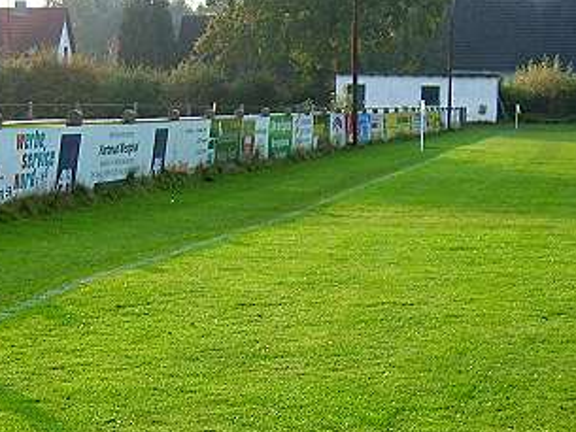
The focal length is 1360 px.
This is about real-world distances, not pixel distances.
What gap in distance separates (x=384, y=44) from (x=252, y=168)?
43.7 m

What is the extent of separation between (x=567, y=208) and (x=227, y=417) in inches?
610

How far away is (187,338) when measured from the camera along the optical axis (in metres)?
9.86

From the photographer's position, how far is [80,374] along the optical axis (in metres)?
8.60

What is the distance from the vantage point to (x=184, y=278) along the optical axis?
13.1m

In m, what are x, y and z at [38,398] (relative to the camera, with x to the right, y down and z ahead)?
(-1.46, 1.08, 7.92)

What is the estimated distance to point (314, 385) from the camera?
27.4 feet

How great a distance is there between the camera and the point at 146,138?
1013 inches

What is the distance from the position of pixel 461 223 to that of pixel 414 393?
1131cm

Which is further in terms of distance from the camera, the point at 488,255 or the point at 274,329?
the point at 488,255

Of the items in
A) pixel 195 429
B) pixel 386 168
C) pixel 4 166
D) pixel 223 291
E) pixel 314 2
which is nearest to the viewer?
pixel 195 429

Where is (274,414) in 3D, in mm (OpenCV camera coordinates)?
(-74, 1115, 7597)

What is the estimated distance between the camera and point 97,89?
63.7 metres

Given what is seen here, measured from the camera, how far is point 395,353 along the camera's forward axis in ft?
30.8

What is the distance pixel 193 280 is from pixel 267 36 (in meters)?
60.2

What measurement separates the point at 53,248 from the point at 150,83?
1963 inches

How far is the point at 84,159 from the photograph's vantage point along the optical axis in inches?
899

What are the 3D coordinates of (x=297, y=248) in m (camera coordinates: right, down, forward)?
(0.11, 0.38, 15.94)

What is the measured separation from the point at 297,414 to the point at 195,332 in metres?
2.60

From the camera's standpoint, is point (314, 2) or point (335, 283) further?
point (314, 2)

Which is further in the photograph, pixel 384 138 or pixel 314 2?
pixel 314 2

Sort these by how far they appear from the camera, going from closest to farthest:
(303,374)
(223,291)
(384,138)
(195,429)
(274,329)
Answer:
(195,429) → (303,374) → (274,329) → (223,291) → (384,138)

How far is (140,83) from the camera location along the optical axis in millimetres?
64609
